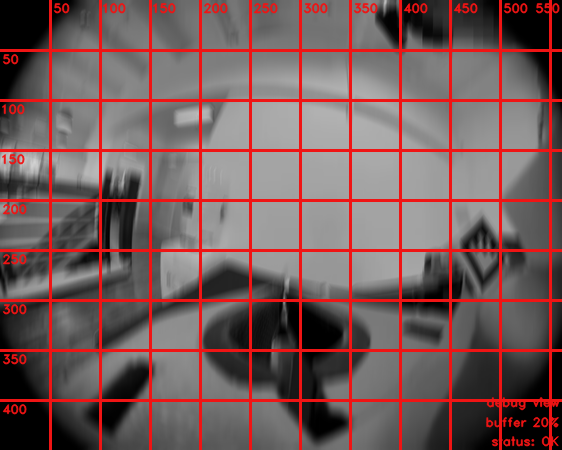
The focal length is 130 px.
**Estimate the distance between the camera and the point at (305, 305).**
3 inches

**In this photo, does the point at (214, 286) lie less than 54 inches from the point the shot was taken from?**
Yes

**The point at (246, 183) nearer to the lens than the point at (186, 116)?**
Yes

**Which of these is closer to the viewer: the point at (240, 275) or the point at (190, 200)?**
The point at (190, 200)

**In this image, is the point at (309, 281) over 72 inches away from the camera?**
No

